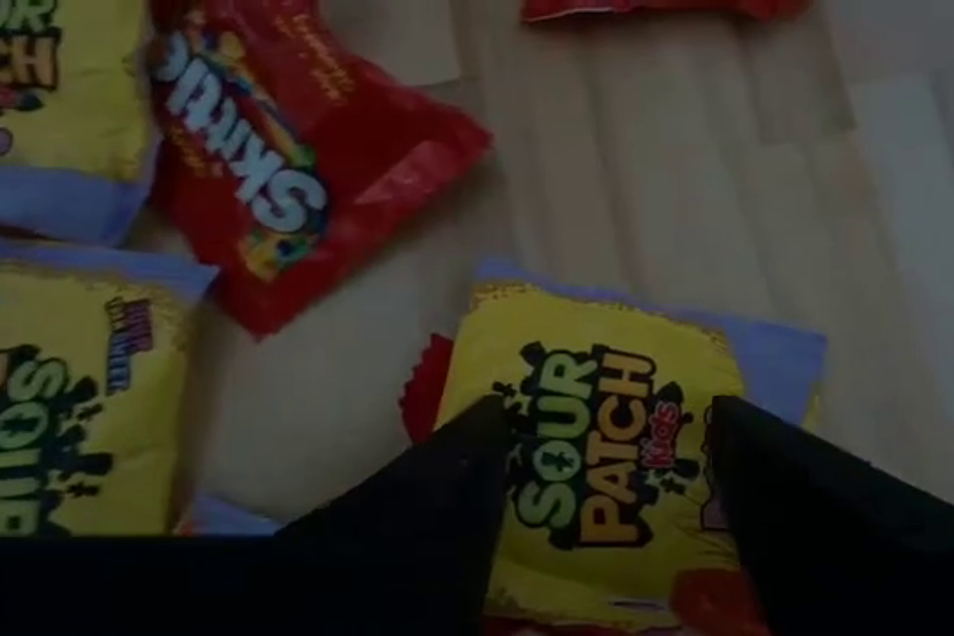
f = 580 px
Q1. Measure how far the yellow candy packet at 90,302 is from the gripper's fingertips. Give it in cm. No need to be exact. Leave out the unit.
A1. 11

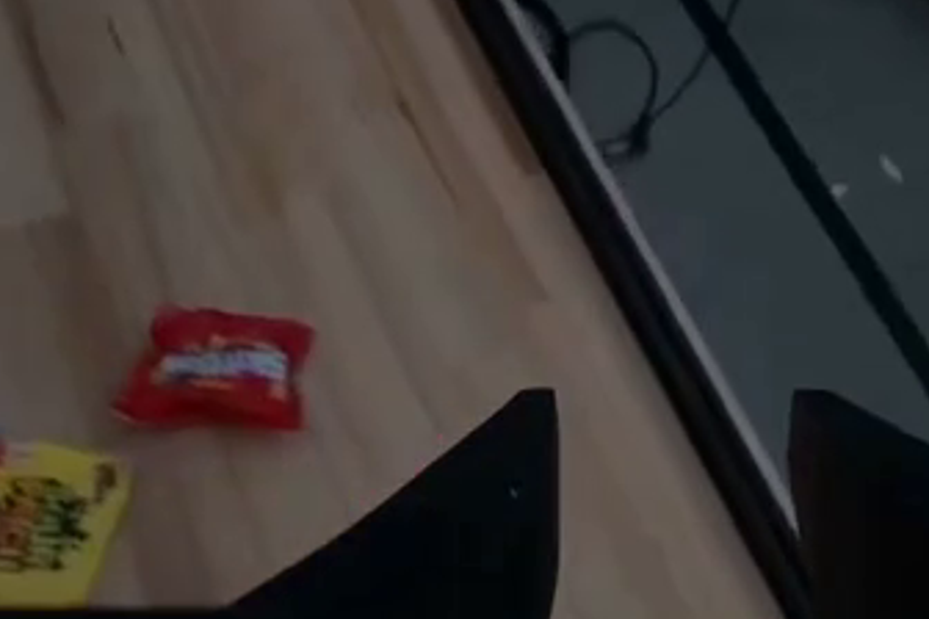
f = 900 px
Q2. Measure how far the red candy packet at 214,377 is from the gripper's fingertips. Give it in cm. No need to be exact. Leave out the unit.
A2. 36

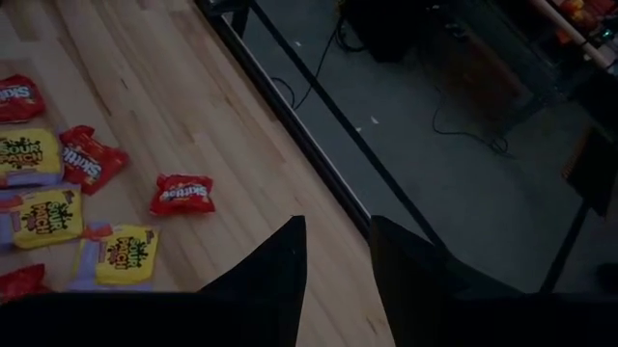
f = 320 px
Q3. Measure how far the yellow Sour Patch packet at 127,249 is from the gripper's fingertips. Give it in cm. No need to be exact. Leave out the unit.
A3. 35

